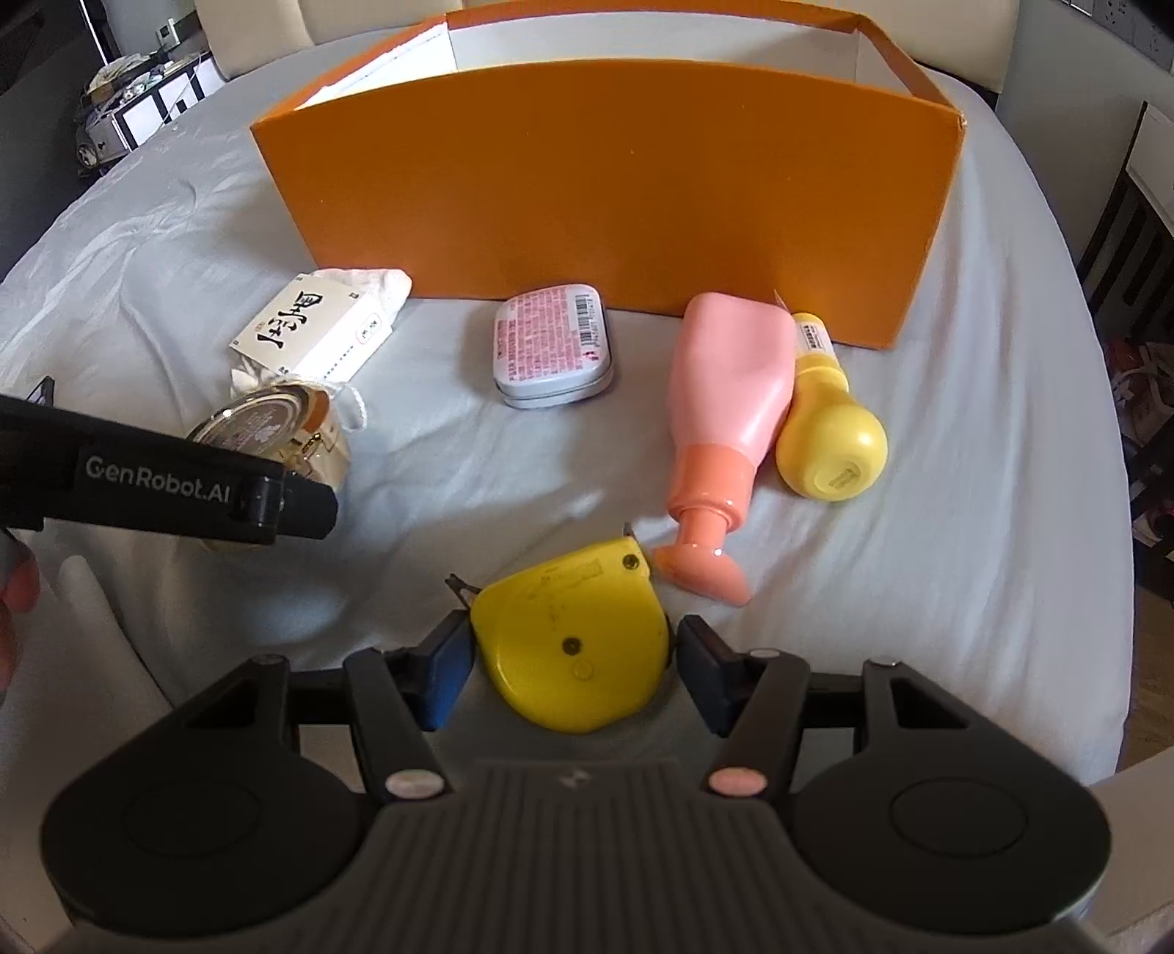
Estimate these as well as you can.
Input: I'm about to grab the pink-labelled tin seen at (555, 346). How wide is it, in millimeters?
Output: Approx. 46 millimeters.
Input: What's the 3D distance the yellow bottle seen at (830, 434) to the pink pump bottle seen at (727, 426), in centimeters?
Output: Approx. 3.3 centimeters.
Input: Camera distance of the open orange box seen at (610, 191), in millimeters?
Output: Approx. 183 millimeters.
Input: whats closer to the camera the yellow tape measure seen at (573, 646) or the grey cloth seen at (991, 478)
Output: The yellow tape measure.
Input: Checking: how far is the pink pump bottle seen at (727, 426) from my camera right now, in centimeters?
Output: Approx. 16.3 centimeters.
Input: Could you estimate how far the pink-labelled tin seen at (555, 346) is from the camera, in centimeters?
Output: Approx. 20.6 centimeters.
